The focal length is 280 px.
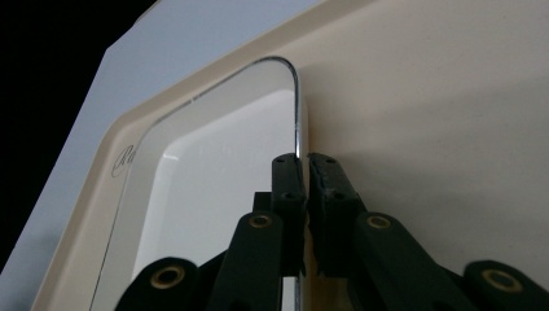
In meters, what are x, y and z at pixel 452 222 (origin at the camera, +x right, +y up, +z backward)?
(0.056, -0.021, -0.088)

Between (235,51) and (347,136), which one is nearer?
(347,136)

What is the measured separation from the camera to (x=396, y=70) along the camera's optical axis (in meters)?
0.121

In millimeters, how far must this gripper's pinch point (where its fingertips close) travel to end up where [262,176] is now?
36

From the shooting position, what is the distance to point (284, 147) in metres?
0.141

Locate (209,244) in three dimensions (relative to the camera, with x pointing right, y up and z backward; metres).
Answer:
(-0.036, -0.049, -0.155)

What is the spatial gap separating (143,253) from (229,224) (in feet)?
0.292

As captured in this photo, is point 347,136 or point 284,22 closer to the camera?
point 347,136

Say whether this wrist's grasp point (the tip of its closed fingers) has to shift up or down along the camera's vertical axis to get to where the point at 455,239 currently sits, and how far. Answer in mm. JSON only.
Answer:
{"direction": "down", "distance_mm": 19}

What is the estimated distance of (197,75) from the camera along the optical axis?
0.222 m

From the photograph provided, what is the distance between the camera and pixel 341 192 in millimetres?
74

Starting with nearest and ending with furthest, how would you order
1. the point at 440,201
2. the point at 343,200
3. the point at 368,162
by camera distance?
the point at 343,200
the point at 440,201
the point at 368,162

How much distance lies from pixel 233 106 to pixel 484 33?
0.133m

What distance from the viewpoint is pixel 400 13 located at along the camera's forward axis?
0.431ft

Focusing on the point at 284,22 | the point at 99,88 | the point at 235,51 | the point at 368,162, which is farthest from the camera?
the point at 99,88

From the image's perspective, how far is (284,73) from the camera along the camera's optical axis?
0.491ft

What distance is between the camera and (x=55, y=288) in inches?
9.82

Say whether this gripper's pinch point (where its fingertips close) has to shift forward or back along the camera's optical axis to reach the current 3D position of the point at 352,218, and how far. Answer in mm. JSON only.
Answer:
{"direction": "back", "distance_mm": 41}

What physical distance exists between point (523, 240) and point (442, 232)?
1.9 centimetres

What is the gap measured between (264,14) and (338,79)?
0.376 feet

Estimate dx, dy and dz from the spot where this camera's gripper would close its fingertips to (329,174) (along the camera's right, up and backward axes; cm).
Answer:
(0.8, 0.1, 2.9)

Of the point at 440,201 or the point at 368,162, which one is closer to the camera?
the point at 440,201

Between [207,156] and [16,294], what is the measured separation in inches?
13.03

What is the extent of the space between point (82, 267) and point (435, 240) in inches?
11.01

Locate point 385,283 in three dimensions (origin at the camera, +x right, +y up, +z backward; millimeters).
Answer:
(21, -24, -52)

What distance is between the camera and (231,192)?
0.529 ft

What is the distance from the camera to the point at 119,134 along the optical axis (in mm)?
306
